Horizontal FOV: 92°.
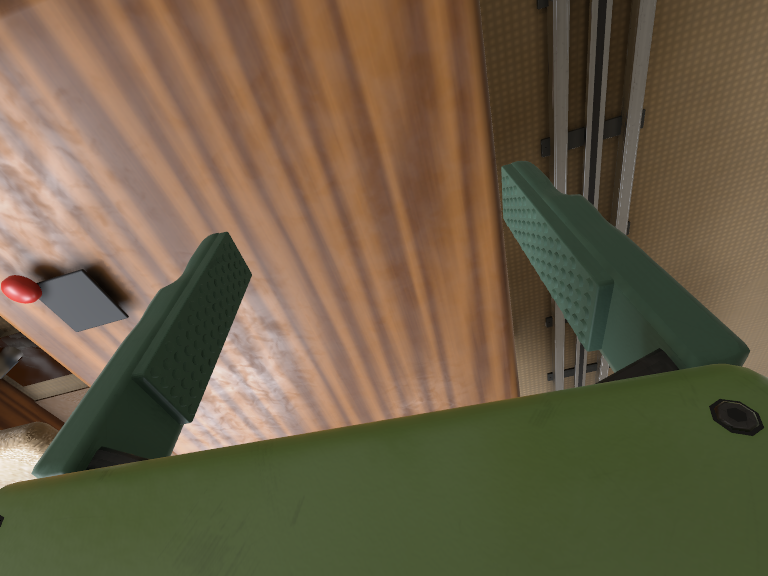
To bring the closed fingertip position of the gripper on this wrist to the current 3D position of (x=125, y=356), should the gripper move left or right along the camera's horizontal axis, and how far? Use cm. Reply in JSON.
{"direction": "left", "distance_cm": 5.9}

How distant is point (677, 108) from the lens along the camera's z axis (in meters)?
1.18

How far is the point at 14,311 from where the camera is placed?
574 millimetres

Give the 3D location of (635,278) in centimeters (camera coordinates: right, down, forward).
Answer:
(5.0, -0.2, 7.4)

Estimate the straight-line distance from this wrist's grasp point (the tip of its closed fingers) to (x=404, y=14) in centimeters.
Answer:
34.5

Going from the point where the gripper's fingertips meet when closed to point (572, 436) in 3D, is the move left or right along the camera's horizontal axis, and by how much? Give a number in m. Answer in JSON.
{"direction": "right", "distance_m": 0.028}

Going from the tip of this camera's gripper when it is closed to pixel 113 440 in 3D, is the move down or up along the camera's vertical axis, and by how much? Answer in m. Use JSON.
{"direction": "down", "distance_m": 0.058}

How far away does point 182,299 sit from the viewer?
11.1cm

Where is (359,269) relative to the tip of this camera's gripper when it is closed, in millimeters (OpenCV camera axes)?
(-30, -4, 418)

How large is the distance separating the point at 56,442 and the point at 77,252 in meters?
0.58

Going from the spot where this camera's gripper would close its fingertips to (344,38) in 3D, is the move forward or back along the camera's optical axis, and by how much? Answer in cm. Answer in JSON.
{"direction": "forward", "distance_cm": 24.2}

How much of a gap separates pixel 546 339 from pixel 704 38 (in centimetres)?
122.1

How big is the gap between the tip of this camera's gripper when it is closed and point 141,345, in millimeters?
84

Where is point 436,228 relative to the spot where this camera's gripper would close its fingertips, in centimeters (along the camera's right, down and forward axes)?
(8.2, -6.0, 38.3)

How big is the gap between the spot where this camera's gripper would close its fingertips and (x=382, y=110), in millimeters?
338

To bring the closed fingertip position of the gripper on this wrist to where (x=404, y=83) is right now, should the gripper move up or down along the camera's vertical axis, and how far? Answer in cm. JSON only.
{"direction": "up", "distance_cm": 20.4}

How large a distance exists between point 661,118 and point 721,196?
1.490ft

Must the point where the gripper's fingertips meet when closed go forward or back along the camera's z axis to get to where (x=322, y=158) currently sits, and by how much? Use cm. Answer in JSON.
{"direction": "forward", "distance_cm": 31.5}

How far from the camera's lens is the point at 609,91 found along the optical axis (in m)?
1.14

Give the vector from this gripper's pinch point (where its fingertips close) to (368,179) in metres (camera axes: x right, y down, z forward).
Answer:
(-0.013, -0.116, 0.334)
